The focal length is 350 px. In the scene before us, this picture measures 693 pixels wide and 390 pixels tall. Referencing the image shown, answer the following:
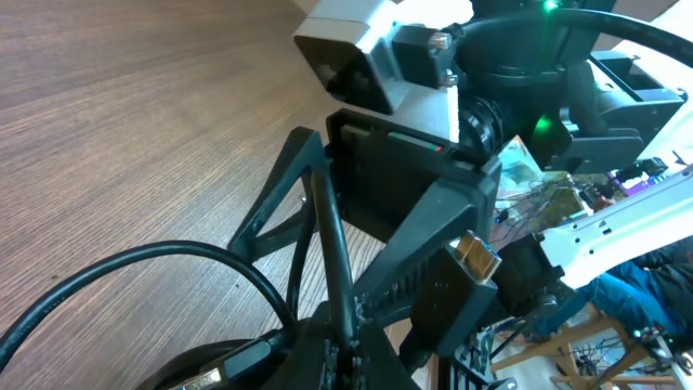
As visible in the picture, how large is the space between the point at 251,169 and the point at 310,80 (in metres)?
0.30

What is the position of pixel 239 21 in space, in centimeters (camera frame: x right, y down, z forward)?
(-18.9, -30.7, 61.3)

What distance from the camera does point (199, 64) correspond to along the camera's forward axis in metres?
0.47

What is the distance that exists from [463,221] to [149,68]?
16.57 inches

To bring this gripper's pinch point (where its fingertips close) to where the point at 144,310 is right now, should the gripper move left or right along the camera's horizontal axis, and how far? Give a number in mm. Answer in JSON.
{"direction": "left", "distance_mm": 152}

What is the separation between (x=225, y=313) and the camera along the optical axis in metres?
0.30

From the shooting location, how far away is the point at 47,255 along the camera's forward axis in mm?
243

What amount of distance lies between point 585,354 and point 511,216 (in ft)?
3.32

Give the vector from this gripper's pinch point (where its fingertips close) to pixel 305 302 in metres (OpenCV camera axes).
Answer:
(-0.042, 0.076, 0.267)

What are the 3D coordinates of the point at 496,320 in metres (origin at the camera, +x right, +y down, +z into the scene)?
(0.195, 0.162, 0.457)

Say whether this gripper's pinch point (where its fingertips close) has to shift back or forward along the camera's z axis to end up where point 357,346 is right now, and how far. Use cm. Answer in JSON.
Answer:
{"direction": "back", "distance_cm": 2.6}

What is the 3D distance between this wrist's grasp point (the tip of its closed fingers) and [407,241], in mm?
51

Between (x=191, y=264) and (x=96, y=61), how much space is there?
0.812ft

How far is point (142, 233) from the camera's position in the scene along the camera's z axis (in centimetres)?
29.5

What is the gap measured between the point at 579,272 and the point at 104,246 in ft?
1.53

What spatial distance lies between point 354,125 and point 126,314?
0.21 metres

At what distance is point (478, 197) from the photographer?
0.459ft

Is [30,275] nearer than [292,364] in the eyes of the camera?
No

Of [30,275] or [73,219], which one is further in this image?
[73,219]

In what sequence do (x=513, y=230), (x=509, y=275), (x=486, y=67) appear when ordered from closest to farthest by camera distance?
(x=486, y=67), (x=509, y=275), (x=513, y=230)

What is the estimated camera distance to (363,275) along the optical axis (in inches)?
5.35

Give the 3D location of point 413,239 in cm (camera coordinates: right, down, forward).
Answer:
(2.6, 1.7, 13.7)

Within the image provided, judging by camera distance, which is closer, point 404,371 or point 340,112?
point 404,371

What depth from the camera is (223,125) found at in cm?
43.7

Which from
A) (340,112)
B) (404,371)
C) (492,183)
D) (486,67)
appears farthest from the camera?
(340,112)

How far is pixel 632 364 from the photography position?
1.56 meters

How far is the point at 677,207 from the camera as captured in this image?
0.34 meters
